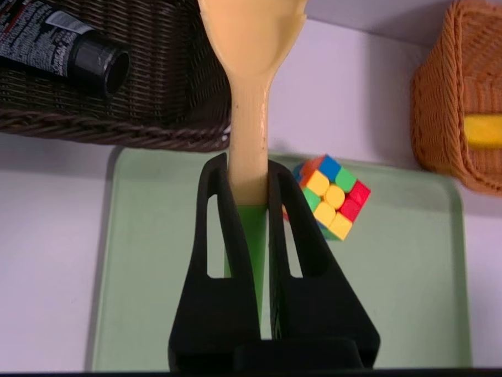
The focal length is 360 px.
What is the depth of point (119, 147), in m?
0.331
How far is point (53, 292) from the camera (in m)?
0.297
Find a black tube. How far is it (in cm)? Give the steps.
Position in the image: (50, 40)
Endpoints: (41, 75), (61, 10)
Size in pixels = √((61 - 41)² + (75 - 10)²) = 68 px
True size ≈ 5.7 cm
Depth = focal length · true size / size in pixels = 360 · 5.7 / 68 = 30.2 cm
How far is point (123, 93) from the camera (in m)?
0.329
